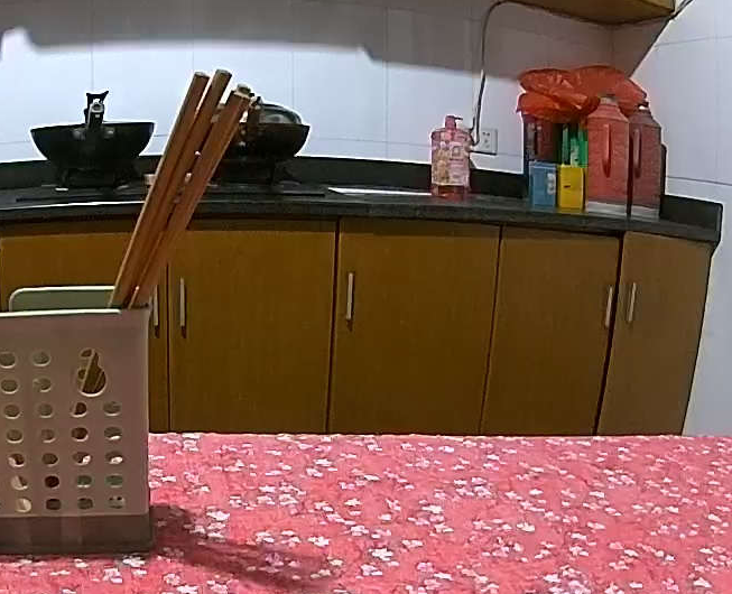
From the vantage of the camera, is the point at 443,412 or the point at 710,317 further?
the point at 710,317

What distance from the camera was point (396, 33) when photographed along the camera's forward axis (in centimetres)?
213.2

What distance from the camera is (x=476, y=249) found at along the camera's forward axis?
1.705 m

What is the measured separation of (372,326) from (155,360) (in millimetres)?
520

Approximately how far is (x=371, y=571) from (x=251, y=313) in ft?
4.018

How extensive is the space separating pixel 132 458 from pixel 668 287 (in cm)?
186.7

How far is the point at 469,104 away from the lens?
2242 mm

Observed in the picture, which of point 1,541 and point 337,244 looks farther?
point 337,244

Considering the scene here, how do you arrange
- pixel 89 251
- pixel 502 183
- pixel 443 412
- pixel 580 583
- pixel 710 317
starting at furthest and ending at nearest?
pixel 502 183, pixel 710 317, pixel 443 412, pixel 89 251, pixel 580 583

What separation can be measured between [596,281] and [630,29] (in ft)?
3.545

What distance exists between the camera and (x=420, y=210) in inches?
64.63

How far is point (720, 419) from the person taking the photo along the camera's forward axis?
187.7 cm

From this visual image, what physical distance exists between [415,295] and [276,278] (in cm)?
34.3

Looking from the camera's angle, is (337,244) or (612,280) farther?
(612,280)

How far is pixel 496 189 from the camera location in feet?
7.572

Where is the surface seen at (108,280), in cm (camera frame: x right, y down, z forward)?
(-56.3, -4.6, 145.1)

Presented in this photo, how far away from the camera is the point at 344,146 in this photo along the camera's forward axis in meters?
2.143

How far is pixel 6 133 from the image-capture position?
182.7 cm

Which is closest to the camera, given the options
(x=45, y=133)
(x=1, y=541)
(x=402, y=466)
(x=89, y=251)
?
(x=1, y=541)

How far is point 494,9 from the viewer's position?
2.217m

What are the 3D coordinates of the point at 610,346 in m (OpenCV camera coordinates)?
(0.701, 0.116, 1.881)

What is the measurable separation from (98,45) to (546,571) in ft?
6.436

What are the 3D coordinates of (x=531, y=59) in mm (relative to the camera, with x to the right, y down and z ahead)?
(606, -836, 2285)
